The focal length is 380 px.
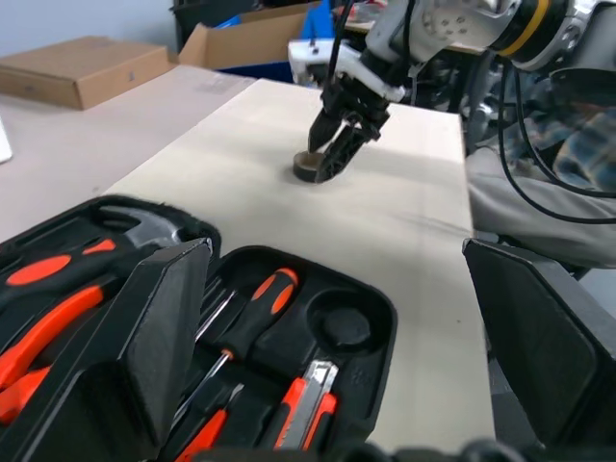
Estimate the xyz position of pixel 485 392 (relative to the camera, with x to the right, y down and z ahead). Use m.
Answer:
(0.117, 0.107, 0.250)

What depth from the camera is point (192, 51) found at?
99.2 centimetres

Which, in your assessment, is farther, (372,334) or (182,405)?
(372,334)

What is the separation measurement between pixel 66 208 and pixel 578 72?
46.4 centimetres

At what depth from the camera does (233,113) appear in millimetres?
591

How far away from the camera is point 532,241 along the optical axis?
0.81 m

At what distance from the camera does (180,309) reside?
0.08 meters

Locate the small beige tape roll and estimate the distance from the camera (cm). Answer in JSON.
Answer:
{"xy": [311, 166], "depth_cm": 42.9}

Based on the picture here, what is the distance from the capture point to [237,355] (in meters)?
0.23

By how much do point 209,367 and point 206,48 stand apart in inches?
40.76

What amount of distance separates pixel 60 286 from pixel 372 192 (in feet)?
1.02

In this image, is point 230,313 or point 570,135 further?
point 570,135

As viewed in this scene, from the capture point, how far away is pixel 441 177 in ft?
1.60

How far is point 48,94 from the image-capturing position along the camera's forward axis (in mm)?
548

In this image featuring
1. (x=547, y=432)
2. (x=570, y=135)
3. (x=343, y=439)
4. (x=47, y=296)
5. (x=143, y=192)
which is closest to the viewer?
(x=547, y=432)

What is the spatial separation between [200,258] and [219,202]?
0.996 feet

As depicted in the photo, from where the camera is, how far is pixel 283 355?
0.24 m

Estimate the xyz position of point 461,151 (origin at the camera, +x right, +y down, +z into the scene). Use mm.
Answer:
(224, -116, 558)
